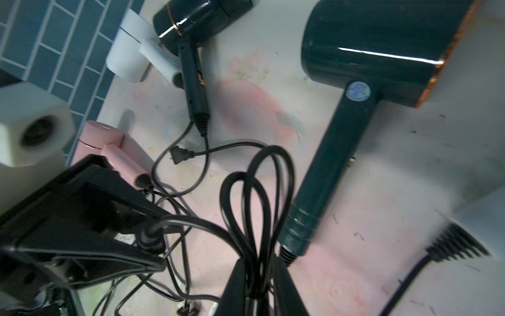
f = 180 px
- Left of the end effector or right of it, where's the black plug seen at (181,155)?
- Confirmed: left.
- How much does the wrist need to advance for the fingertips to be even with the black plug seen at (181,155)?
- Around 20.5cm to go.
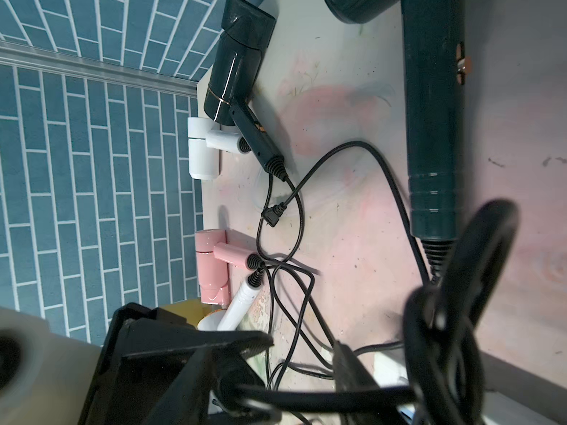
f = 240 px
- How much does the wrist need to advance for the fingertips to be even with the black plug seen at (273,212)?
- Around 25.7cm to go.
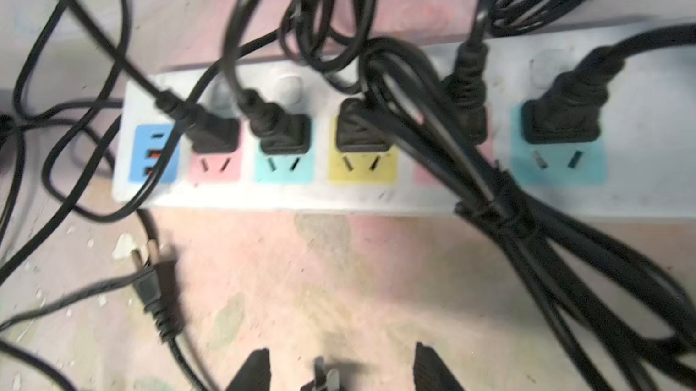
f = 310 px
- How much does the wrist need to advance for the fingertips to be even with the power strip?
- Around 5.2cm to go.
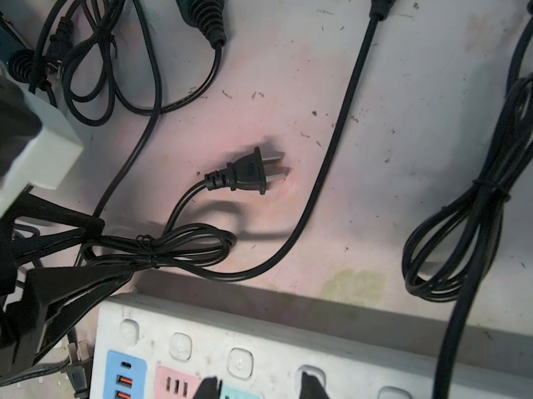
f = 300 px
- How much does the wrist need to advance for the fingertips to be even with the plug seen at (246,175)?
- Around 12.5cm to go.
